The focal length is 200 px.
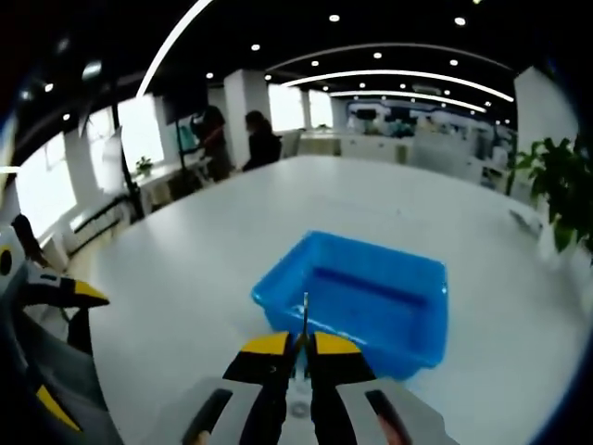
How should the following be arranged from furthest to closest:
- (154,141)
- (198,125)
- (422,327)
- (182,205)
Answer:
(154,141), (198,125), (182,205), (422,327)

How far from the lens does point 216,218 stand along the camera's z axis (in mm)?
443

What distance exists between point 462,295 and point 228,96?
450.7 cm

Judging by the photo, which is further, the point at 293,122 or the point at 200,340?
the point at 293,122

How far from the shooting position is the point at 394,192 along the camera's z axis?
1.652 ft

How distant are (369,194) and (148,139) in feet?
14.577

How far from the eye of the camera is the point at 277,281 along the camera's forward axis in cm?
19.6

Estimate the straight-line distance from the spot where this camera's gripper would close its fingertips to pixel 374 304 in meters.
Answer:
0.114

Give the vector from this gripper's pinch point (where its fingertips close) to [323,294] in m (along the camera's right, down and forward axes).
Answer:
(0.025, 0.007, 0.099)

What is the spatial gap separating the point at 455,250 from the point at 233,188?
25.88 inches

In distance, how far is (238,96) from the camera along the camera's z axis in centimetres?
300.4

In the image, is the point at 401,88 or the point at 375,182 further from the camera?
the point at 401,88

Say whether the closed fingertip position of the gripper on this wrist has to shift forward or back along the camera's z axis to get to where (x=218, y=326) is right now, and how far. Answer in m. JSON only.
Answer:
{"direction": "forward", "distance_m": 0.067}

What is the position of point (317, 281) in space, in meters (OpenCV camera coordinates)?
(0.023, 0.057, 0.244)

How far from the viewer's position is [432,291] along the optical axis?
0.178 m

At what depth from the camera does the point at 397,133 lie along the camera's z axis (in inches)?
158.03

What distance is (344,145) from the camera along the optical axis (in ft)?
8.103

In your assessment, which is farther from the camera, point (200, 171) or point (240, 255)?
point (200, 171)

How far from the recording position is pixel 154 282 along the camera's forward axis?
0.257 metres

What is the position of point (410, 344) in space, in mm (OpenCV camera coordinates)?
(111, 108, 152)

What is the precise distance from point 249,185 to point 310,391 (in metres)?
0.633

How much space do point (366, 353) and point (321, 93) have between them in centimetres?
616.2

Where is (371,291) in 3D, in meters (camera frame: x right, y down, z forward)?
(0.086, 0.067, 0.220)

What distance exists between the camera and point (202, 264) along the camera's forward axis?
0.293 metres

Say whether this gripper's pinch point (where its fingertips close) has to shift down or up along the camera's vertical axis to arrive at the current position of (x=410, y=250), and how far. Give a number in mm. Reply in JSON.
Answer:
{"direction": "up", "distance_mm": 38}

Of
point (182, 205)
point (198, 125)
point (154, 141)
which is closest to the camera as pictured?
point (182, 205)

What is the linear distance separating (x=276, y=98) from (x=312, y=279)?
5.223 m
